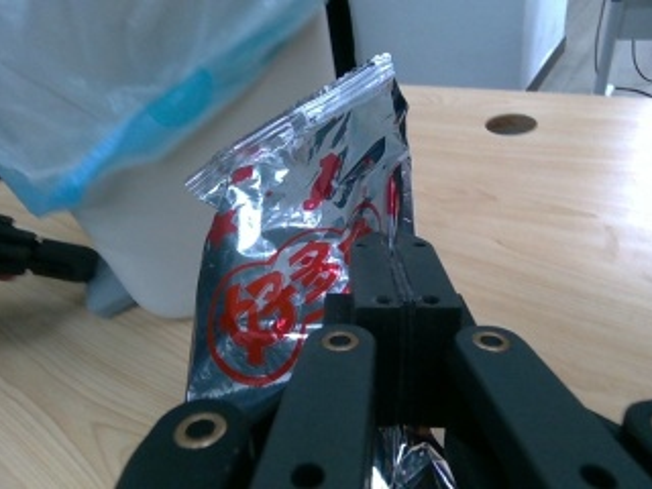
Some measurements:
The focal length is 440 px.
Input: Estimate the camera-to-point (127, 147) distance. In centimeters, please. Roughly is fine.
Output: About 21 centimeters.
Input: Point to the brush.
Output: Not in the image.
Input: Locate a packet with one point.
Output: (296, 235)
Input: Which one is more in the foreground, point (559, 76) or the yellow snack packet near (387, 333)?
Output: Not in view.
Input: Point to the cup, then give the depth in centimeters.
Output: Cup not found.
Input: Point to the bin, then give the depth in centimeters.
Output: (137, 245), 26 centimeters
